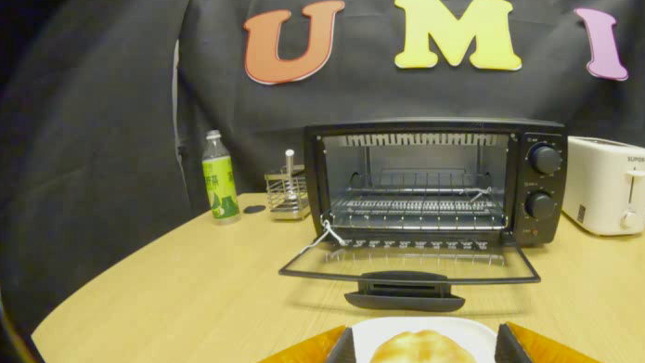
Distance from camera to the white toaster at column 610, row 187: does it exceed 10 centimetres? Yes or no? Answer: Yes
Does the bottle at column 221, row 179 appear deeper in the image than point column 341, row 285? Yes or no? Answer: Yes
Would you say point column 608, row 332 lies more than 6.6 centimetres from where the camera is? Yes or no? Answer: Yes
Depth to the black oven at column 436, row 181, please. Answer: 54.7 centimetres
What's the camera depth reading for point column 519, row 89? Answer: 63.7 centimetres
